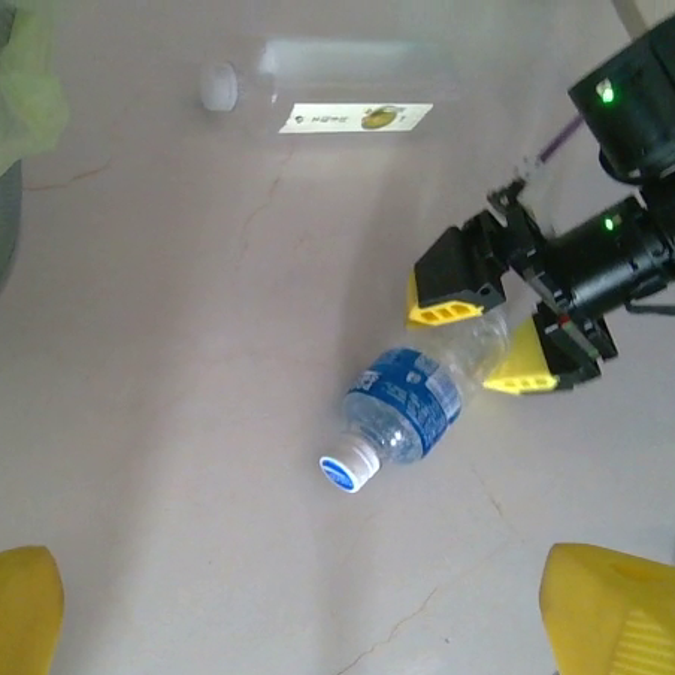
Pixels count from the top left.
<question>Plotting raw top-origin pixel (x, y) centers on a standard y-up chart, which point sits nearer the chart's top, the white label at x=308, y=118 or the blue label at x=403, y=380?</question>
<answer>the blue label</answer>
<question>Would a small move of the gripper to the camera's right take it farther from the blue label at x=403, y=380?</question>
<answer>no</answer>
